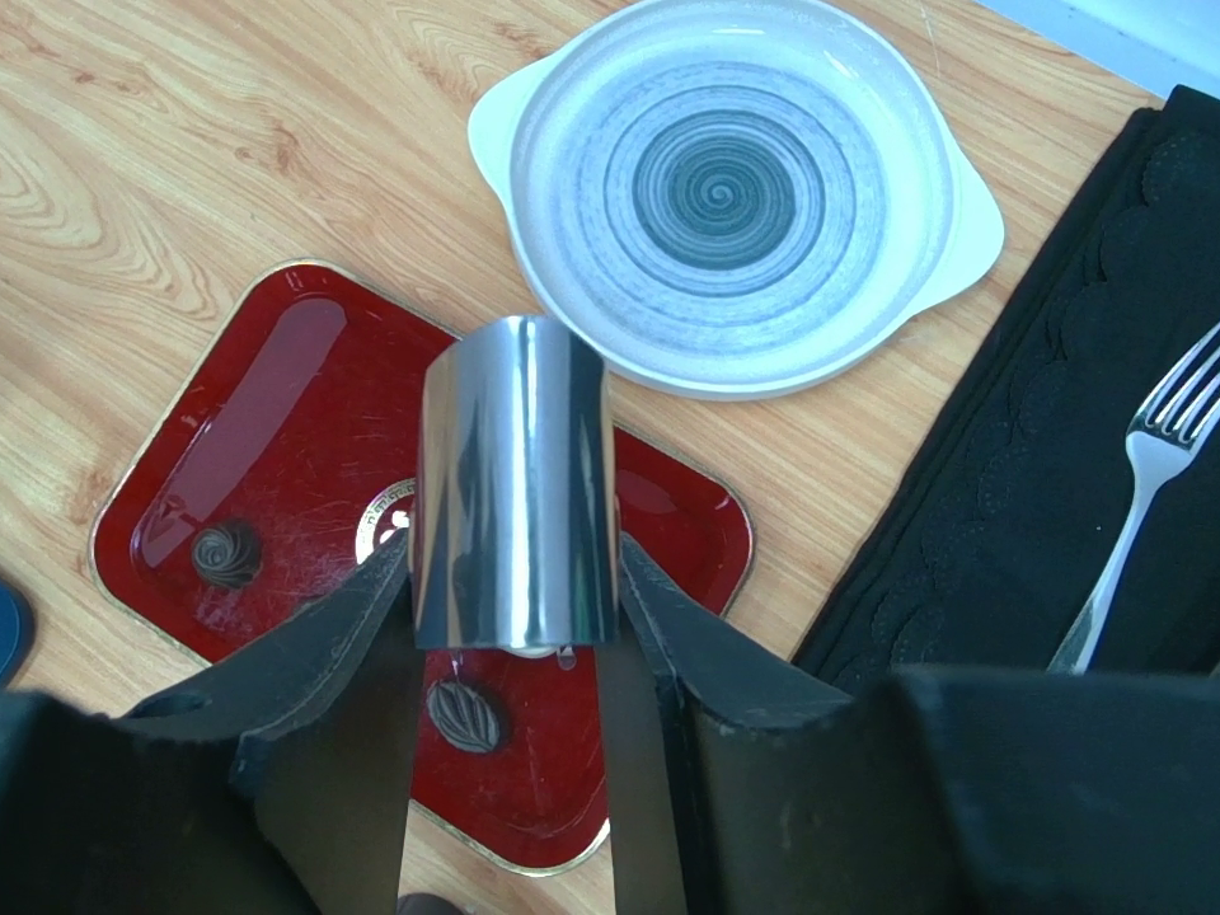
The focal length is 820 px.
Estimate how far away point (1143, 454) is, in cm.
32.1
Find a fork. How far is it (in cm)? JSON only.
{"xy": [1181, 411], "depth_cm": 32.2}
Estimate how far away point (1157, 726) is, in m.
0.033
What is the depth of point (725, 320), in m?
0.344
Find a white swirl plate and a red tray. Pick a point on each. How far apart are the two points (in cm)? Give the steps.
White swirl plate: at (728, 173), depth ≈ 35.8 cm
Red tray: at (282, 442), depth ≈ 35.7 cm
Gap across the image ≈ 22.8 cm
Depth gap = 35.8 − 35.7 = 0.1 cm
Straight-line distance = √(gap across the image² + depth gap²) = √(22.8² + 0.1²) = 22.8 cm
